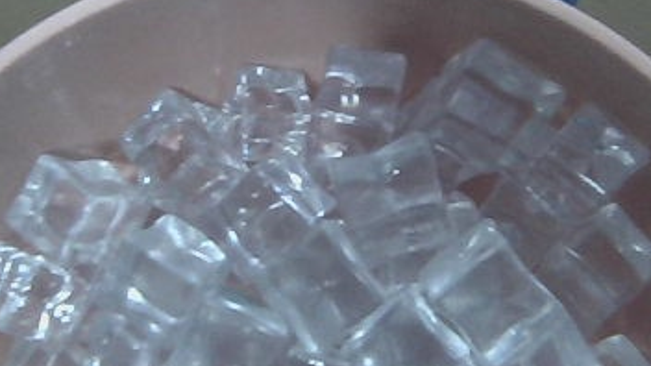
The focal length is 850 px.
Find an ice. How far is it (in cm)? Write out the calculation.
Location: (73, 206)
Opposite edges: (34, 245), (114, 165)
Span in pixels = sqrt((114 - 34)**2 + (245 - 165)**2) = 113 px
Real span ~ 2.7 cm
Distance = focal length * real span / span in pixels = 850 * 2.7 / 113 = 20.3 cm
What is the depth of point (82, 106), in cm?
19.6
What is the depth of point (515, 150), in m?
0.197
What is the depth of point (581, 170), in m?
0.195
